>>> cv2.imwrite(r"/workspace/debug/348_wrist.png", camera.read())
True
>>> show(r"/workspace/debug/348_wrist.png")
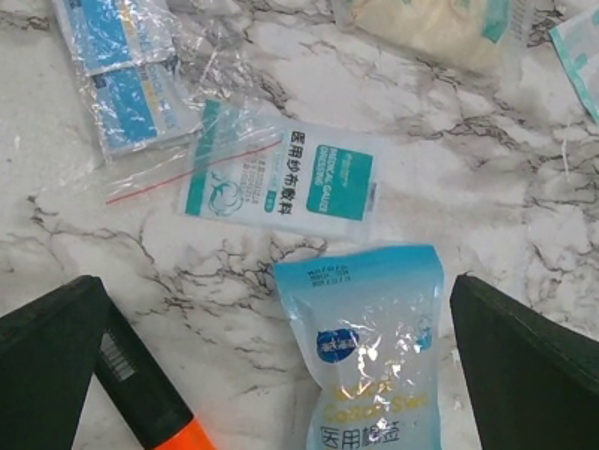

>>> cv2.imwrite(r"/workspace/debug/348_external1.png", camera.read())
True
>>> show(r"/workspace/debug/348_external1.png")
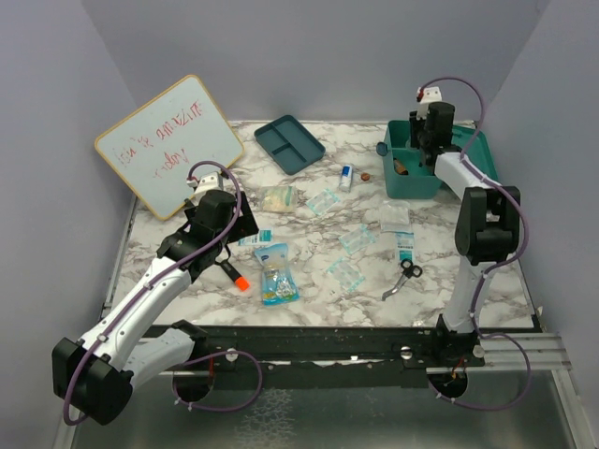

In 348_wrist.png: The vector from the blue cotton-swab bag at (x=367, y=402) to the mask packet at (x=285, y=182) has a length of 118 millimeters.
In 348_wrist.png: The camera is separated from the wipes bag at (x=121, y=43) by 274 millimeters.
